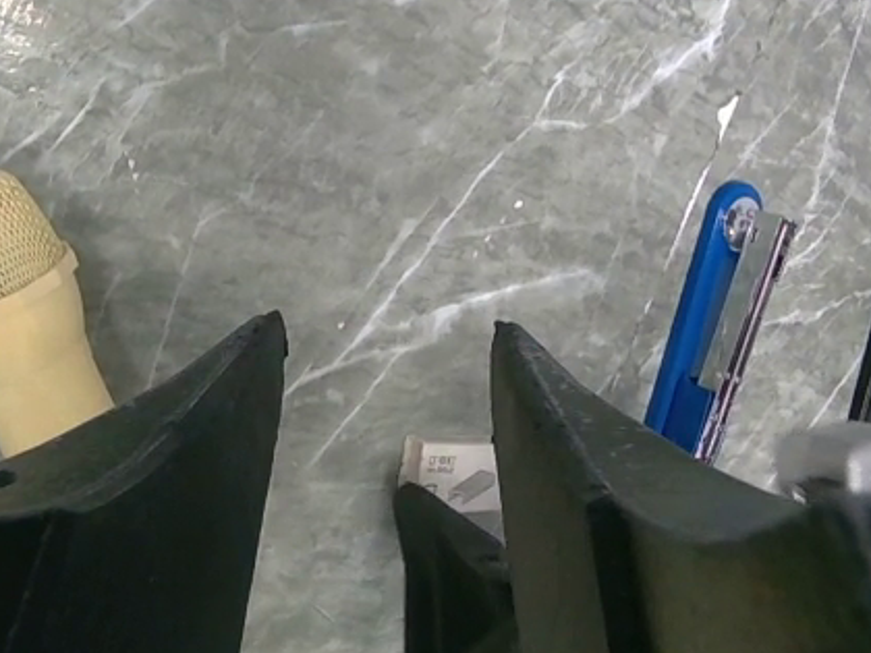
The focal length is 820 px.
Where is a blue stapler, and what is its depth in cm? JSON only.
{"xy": [741, 249], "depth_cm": 41.1}
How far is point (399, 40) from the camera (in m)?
0.314
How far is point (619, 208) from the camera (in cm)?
38.7
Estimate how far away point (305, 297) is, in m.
0.312
